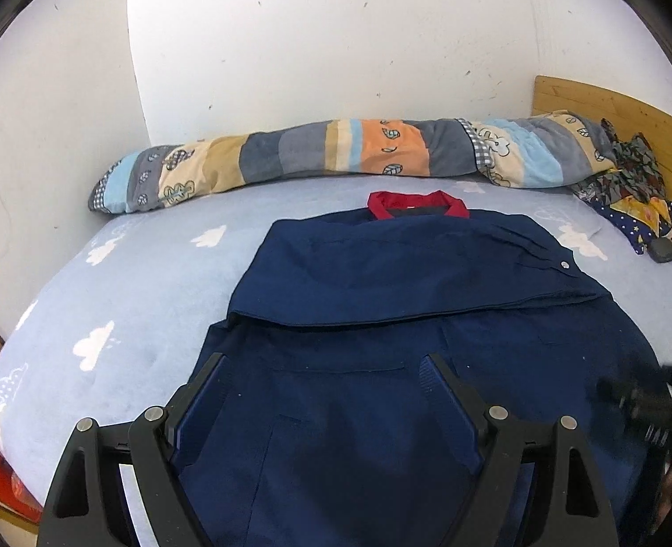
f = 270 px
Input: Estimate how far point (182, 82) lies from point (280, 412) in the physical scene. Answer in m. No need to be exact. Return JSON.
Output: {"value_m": 1.35}
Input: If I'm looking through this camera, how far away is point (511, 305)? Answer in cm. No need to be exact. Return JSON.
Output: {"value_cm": 26}
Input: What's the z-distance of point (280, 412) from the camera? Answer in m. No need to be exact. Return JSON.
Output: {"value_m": 0.20}
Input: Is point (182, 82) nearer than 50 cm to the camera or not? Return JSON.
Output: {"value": false}
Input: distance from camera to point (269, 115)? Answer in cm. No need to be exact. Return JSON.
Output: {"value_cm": 103}
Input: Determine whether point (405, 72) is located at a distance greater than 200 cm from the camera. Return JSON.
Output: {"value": false}
